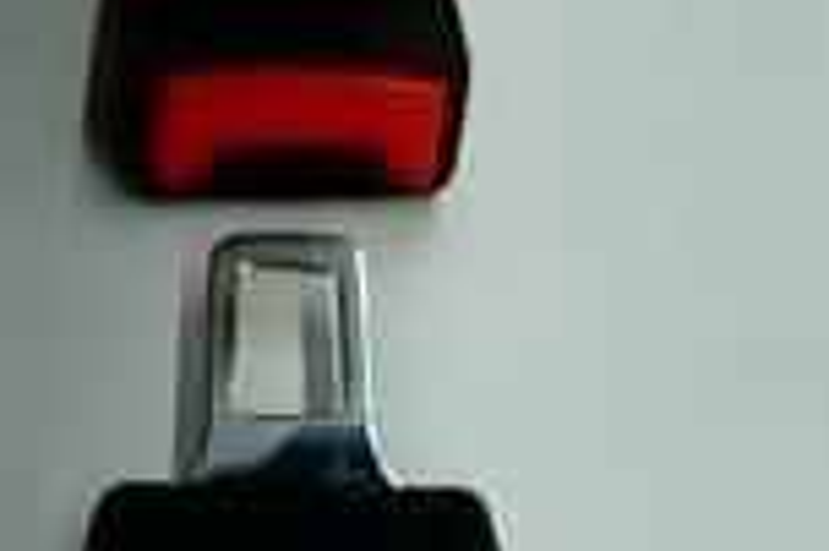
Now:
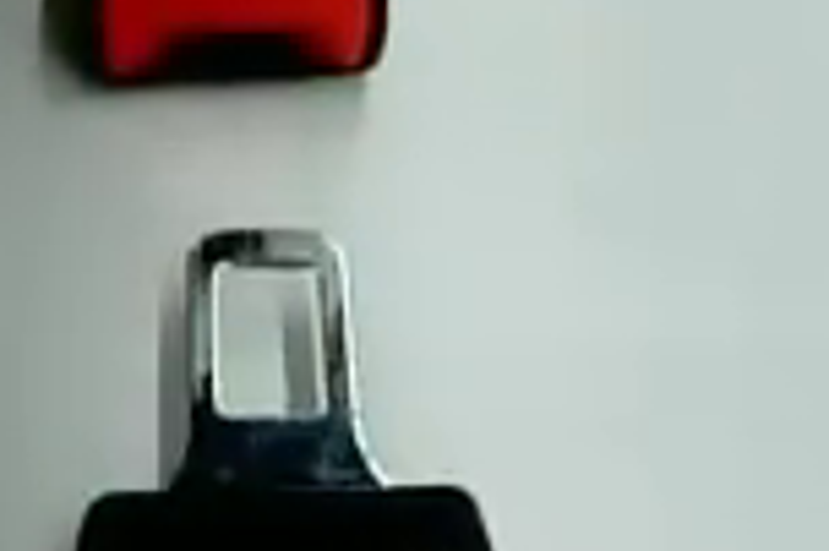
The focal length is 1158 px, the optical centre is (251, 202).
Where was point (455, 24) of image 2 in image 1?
[526, 131]
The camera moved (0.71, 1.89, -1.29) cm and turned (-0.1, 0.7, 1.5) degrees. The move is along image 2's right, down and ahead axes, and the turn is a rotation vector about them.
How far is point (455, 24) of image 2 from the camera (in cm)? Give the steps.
Match in image 1: (526, 131)
Lens distortion: small
Without the rotation = (526, 131) rotated by (0.1, -0.7, -1.5) degrees = (509, 122)
Disparity in y = 122 − 24 = 98 px
Pixels from centre = 122 − 202 = -80 px
Depth = (focal length × move down − pixels from centre × move ahead) ÷ disparity = (1158 × 1.89 − (-80) × (-1.29)) ÷ 98 = (2188.62 − 103.2) ÷ 98 = 2085.42 ÷ 98 = 21.3 cm
